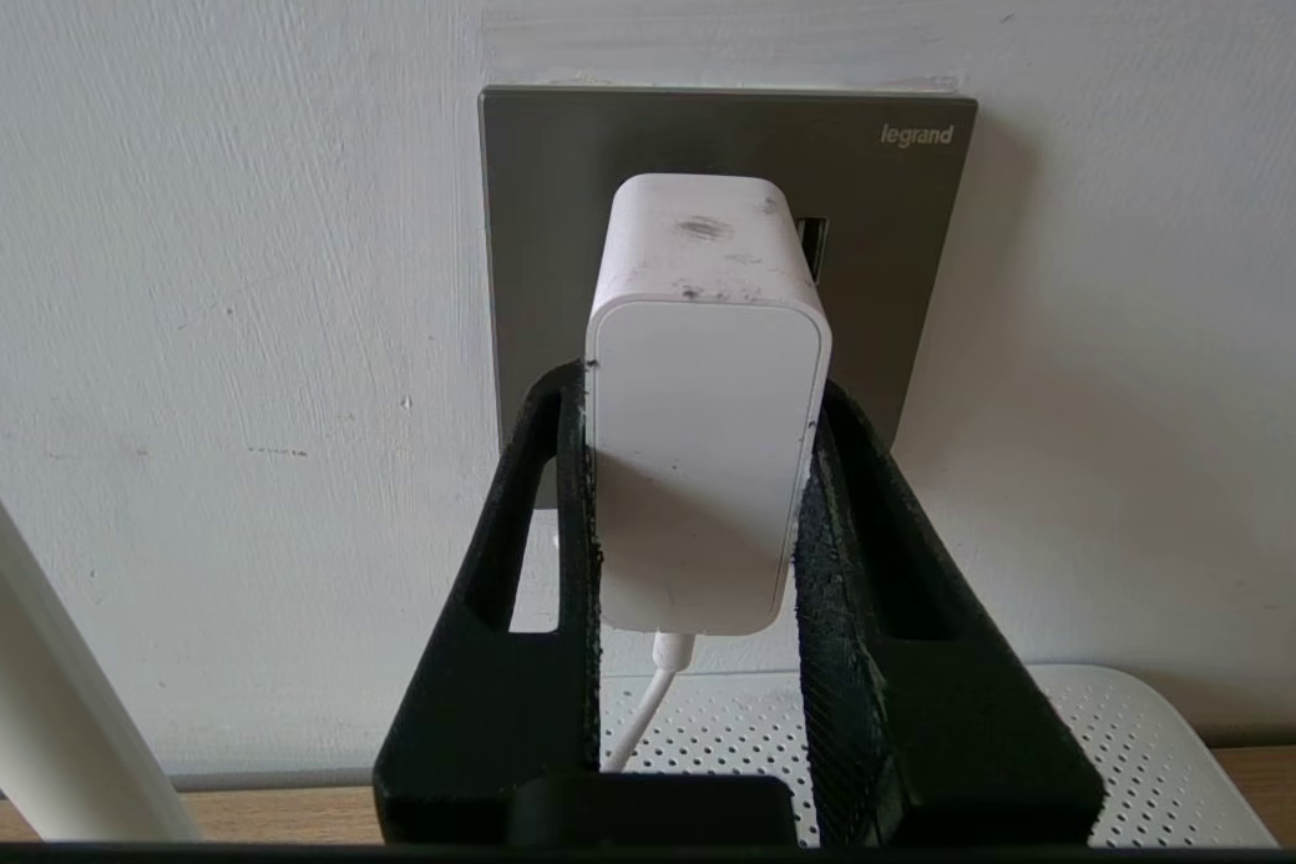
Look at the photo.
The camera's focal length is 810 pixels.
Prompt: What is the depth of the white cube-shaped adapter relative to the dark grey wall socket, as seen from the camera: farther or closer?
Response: closer

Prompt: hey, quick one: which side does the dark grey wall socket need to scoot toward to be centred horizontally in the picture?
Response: left

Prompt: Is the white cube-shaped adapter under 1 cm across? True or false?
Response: false

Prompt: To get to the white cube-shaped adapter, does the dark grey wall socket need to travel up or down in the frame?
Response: down

